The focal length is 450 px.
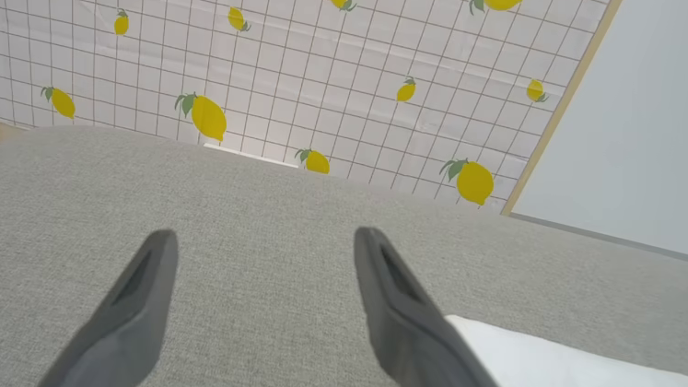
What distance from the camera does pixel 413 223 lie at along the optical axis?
428 millimetres

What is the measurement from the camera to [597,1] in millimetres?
890

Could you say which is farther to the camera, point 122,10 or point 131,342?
point 122,10

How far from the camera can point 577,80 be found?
951 millimetres

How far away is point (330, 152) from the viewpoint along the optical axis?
99.7cm

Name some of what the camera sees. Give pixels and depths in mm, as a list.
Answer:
- lemon-patterned panel (257, 35): 879 mm

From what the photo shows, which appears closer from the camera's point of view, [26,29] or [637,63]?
[26,29]

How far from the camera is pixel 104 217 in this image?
31.2 centimetres

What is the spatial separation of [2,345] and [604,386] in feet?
1.156

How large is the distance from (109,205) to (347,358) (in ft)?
0.696

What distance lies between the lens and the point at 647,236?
4.209 ft

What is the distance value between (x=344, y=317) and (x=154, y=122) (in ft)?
2.656

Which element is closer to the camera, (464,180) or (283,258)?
(283,258)

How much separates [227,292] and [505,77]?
2.651 feet

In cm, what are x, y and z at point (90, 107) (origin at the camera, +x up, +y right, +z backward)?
(19.7, -55.9, -92.7)

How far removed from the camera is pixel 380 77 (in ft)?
3.051

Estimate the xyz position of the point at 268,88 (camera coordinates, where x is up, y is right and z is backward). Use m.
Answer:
(0.216, -0.155, -0.928)

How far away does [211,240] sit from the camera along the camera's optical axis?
0.322 meters
